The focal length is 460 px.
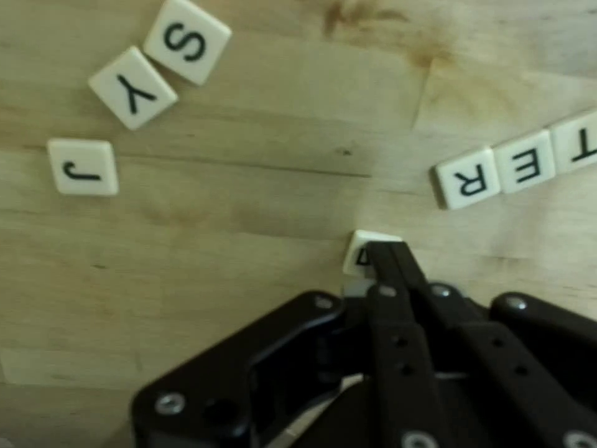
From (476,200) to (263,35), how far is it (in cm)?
9.1

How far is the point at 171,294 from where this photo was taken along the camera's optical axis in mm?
184

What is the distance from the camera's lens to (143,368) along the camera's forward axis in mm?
206

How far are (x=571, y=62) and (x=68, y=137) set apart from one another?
0.160 metres

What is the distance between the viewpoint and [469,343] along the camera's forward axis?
97mm

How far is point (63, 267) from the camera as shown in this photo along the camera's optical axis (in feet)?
0.572

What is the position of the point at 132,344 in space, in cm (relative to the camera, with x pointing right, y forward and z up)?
(-7.2, 19.8, -5.2)

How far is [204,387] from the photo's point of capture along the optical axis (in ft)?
0.294

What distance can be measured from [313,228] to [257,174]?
30 mm

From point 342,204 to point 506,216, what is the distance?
0.062 meters

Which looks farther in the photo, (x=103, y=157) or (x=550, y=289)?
(x=550, y=289)

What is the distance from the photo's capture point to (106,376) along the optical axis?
8.19 inches

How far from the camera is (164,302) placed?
7.32 inches

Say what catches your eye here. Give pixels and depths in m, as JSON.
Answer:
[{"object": "white letter tile", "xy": [356, 253], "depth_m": 0.176}]

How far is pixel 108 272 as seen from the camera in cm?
17.7

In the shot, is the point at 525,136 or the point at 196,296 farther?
the point at 196,296

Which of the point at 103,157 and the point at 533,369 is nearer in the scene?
the point at 533,369

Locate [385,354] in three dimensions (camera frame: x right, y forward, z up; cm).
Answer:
(1.8, 9.2, -2.7)
